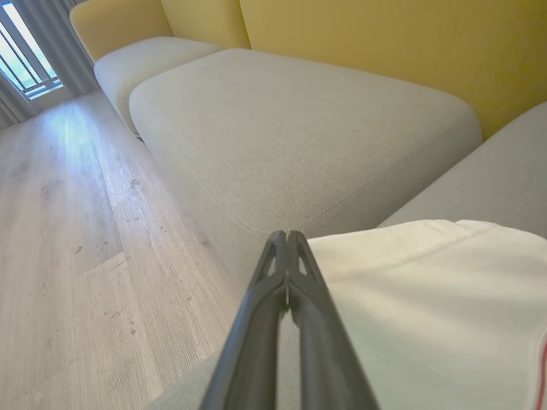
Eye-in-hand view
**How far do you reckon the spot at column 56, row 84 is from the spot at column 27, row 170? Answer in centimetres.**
Somewhere around 154.3 cm.

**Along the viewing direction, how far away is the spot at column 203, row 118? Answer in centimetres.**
I'd estimate 70.6 cm.

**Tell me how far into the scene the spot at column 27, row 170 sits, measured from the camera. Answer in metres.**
It's about 1.699 m away.

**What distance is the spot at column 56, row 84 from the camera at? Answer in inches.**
Maybe 107.8 in.

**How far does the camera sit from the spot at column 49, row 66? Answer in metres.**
Roughly 2.642 m from the viewpoint.

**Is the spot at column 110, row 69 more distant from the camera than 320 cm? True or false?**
False

